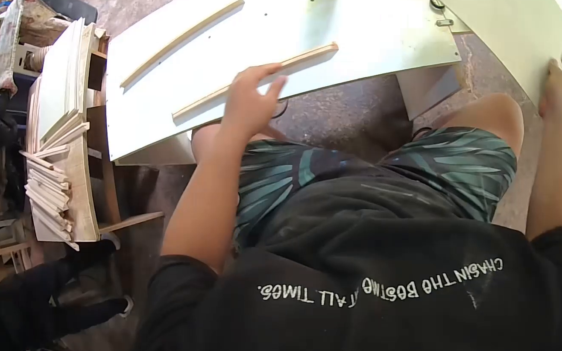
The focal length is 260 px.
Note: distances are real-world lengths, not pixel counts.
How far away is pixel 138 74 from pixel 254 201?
1.661ft

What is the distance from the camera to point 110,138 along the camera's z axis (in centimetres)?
65.8

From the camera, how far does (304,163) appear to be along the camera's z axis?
0.487 metres

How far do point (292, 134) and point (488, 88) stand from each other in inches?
34.82

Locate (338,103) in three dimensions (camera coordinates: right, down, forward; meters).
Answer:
(0.220, -0.281, 0.987)

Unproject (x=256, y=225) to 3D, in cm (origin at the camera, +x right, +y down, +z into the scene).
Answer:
(-4.4, 8.8, 46.2)

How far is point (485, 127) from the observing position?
394mm

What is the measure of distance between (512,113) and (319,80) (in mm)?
417

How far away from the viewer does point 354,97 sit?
970mm

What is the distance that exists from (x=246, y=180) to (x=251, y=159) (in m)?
0.040

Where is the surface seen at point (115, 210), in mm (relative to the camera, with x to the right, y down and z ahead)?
(-717, 149, 960)

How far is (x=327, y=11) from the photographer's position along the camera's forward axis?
0.491m

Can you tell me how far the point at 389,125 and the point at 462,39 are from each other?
0.545 metres

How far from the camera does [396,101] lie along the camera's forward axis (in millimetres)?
939

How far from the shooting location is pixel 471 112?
425mm

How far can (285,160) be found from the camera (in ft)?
1.657

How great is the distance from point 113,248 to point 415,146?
65.98 inches

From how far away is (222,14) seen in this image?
0.545 m
